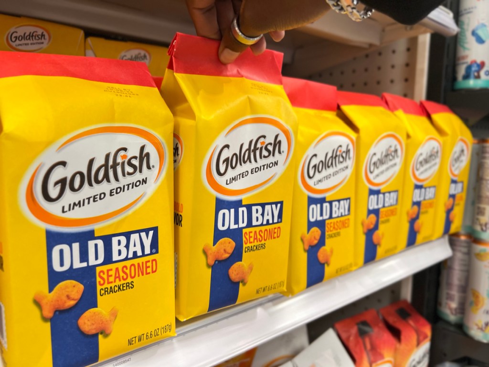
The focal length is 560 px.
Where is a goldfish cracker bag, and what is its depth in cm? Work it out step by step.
Location: (228, 175)
Edge pixels: (217, 41), (232, 304)
Size in pixels = sqrt((232 - 217)^2 + (304 - 41)^2) = 263 px
Real size ≈ 19.5 cm
Distance = focal length * real size / size in pixels = 560 * 19.5 / 263 = 41.5 cm
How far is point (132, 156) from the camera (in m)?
0.367
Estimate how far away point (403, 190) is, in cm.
59.4
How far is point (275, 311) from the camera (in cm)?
48.1
